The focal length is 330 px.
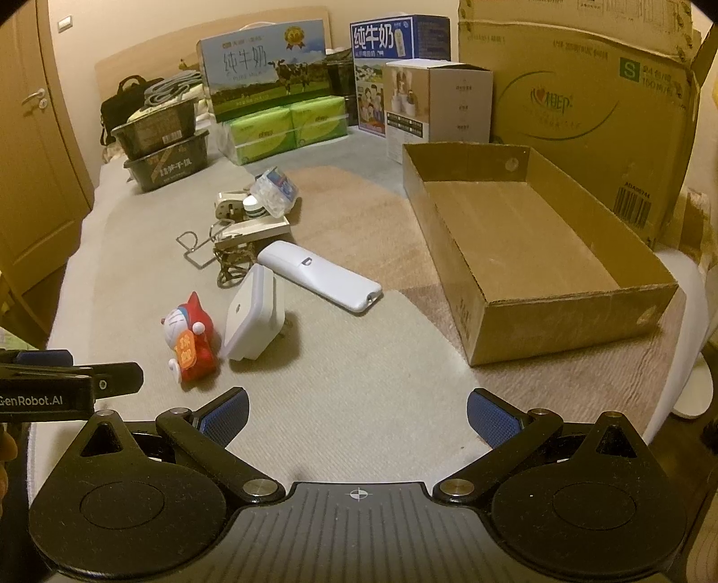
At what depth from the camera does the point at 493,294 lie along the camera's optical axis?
297mm

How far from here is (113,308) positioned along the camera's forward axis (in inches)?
12.96

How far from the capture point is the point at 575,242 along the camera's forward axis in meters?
0.349

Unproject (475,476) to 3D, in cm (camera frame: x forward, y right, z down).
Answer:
(6.1, 2.4, 3.4)

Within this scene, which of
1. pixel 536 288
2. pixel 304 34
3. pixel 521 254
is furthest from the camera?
pixel 304 34

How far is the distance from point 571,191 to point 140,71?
1794mm

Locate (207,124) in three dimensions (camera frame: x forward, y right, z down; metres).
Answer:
(0.660, -0.363, -0.448)

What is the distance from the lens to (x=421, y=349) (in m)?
0.261

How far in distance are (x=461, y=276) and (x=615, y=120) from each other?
343 mm

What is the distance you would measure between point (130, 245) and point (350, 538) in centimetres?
54.5

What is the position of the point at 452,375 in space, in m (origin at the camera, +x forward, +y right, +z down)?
(0.241, 0.070, 0.048)

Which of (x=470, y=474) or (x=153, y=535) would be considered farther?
(x=470, y=474)

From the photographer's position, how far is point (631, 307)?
20.9 centimetres

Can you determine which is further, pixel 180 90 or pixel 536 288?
pixel 180 90

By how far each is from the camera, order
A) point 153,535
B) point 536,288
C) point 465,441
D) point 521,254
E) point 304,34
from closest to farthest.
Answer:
point 153,535, point 465,441, point 536,288, point 521,254, point 304,34

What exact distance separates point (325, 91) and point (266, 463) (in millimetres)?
756

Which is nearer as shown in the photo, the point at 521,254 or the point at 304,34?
the point at 521,254

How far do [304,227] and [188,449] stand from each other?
36.9 cm

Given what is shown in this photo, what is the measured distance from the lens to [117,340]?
0.291 metres

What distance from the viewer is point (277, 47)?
529 millimetres

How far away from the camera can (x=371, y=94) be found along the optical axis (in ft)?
2.034

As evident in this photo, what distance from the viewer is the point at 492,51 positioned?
385 millimetres

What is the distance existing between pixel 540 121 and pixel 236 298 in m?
0.480
